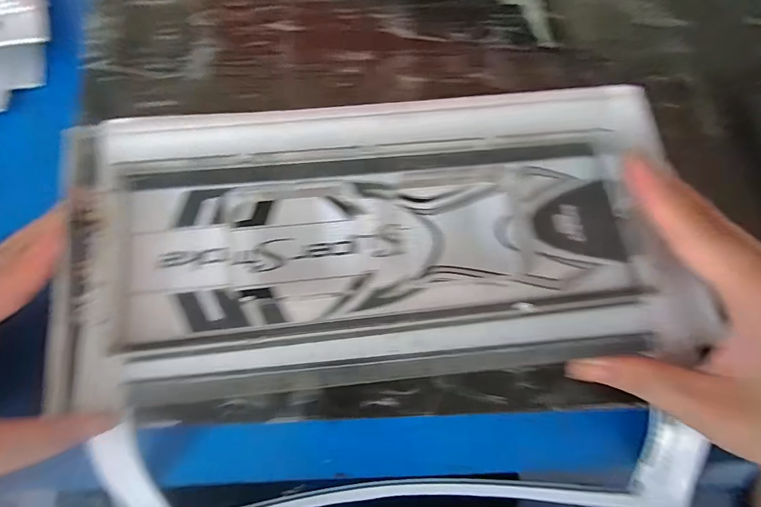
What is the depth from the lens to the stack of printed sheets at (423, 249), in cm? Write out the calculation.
Opposite edges: (46, 346), (715, 304)
Actual span parallel to the image plane ≈ 36.7 cm
Span in the image = √((715 - 46)² + (346 - 304)²) = 670 px
Focal length ≈ 380 px
Depth = focal length · actual span / span in the image = 380 · 36.7 / 670 = 20.8 cm
